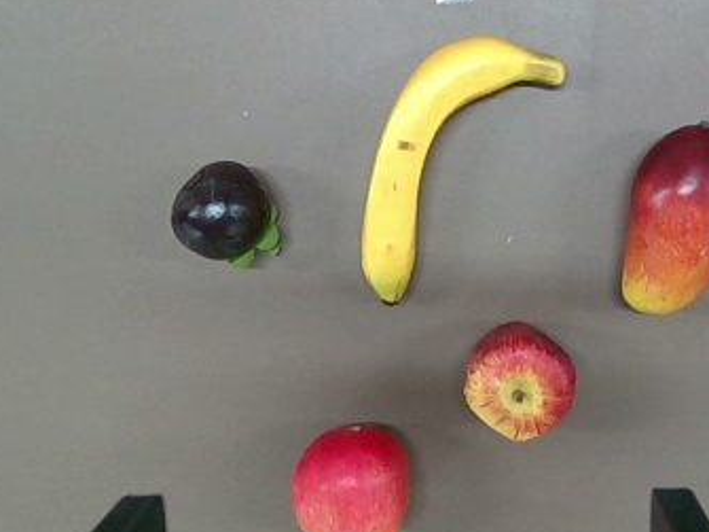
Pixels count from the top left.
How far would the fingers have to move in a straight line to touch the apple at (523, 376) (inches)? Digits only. 13.2
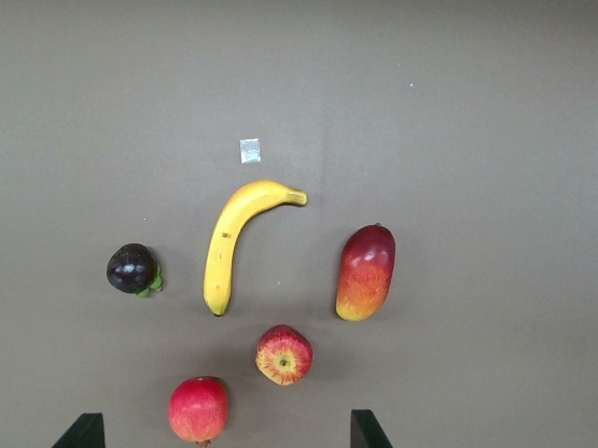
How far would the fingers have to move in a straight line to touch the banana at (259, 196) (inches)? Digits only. 14.3
